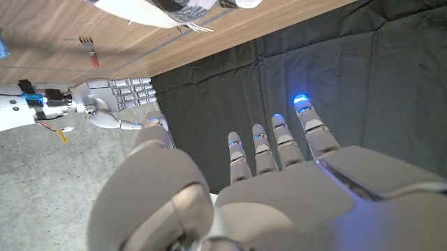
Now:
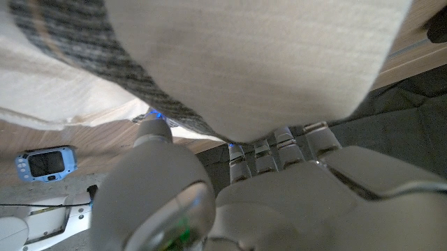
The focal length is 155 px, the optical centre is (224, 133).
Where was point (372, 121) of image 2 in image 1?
[334, 44]
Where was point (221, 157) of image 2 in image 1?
[192, 79]
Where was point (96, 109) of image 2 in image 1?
out of view
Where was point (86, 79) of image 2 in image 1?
out of view
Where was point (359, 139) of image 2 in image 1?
[319, 62]
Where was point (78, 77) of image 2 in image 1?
out of view
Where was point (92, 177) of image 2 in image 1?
[46, 87]
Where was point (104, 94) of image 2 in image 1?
out of view
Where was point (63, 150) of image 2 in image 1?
out of view
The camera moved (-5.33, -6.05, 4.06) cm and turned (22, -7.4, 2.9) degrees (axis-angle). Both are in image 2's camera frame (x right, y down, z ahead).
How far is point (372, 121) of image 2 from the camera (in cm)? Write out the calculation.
Match in image 1: (334, 44)
Lens distortion: small, but non-square pixels can throw off triangulation
Depth by eye ≈ 55.2 cm
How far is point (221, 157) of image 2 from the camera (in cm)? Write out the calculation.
Match in image 1: (192, 79)
Lens distortion: small, but non-square pixels can throw off triangulation
Depth by eye ≈ 94.7 cm
